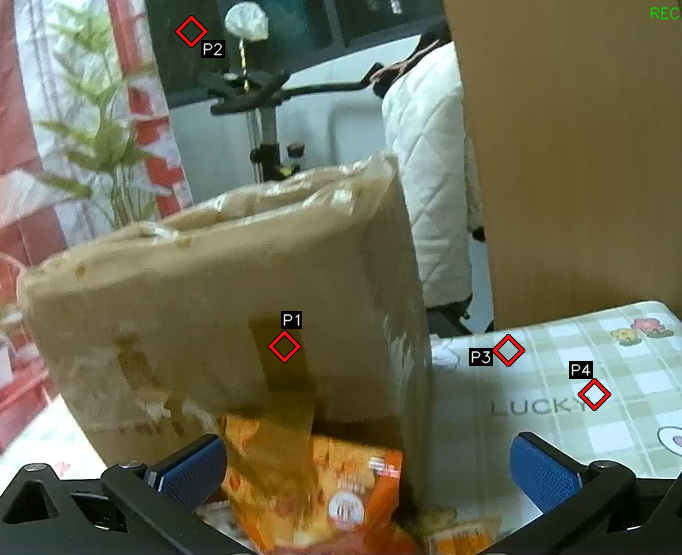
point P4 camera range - 34.0 cm.
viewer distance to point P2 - 163.4 cm.
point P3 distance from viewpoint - 44.7 cm.
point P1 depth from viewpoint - 23.8 cm.
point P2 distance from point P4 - 198.3 cm.
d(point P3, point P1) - 30.2 cm.
